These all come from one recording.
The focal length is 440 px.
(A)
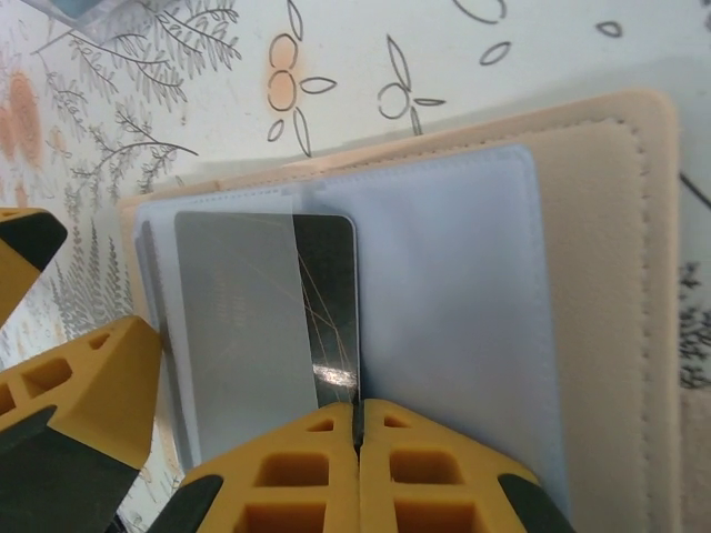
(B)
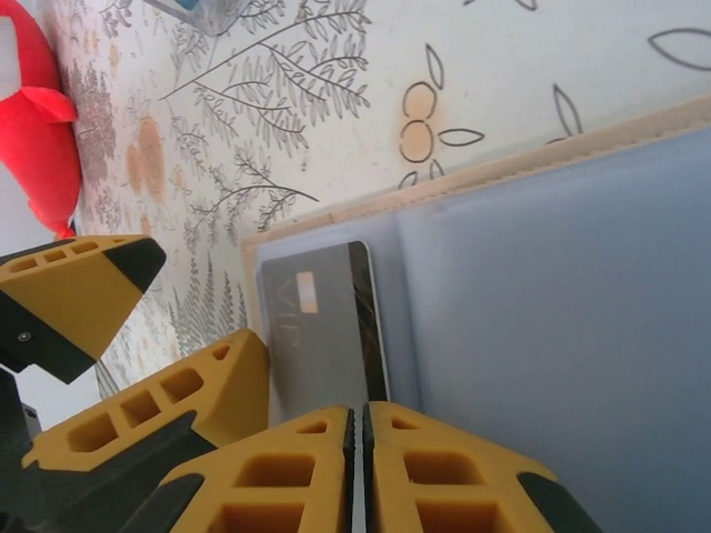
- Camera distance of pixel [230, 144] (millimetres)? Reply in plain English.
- From the viewpoint of this photo, pixel [230, 144] is 163 mm away.
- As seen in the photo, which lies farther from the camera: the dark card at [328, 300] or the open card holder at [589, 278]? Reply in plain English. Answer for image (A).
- Checking the dark card at [328, 300] against the open card holder at [589, 278], the farther from the camera turns out to be the dark card.
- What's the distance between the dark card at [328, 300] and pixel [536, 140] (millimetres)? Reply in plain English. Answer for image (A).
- The dark card at [328, 300] and pixel [536, 140] sit about 53 mm from each other.
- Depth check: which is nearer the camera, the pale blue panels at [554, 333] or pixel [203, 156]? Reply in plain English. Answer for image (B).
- When the pale blue panels at [554, 333] and pixel [203, 156] are compared by distance to the camera, the closer is the pale blue panels at [554, 333].
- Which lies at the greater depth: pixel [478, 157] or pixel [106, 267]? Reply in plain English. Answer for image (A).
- Of pixel [478, 157] and pixel [106, 267], the more distant from the viewpoint is pixel [106, 267].
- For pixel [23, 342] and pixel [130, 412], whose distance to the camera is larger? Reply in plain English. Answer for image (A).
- Of pixel [23, 342] and pixel [130, 412], the more remote from the camera is pixel [23, 342].
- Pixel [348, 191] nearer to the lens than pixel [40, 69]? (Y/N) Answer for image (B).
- Y
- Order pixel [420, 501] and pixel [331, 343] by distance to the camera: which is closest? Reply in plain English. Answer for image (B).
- Of the two, pixel [420, 501] and pixel [331, 343], the one nearest the camera is pixel [420, 501].
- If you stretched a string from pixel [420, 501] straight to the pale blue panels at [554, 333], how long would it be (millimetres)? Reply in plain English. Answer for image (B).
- Taking depth into account, pixel [420, 501] and the pale blue panels at [554, 333] are 37 mm apart.
